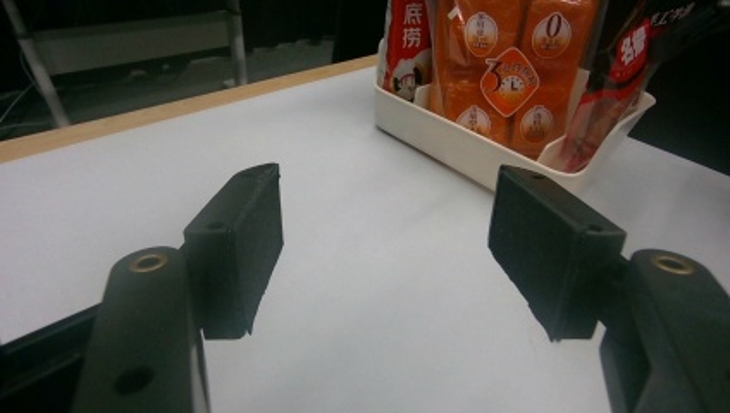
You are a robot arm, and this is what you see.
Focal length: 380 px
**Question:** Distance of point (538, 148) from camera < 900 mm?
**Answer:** yes

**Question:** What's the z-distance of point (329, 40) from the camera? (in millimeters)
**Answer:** about 2591 mm

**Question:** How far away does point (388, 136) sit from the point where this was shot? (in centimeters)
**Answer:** about 40.9 cm

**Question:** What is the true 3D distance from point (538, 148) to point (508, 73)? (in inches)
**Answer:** about 3.2 in

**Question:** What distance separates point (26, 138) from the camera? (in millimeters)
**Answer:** about 362 mm

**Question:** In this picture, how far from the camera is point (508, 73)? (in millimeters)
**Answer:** about 343 mm

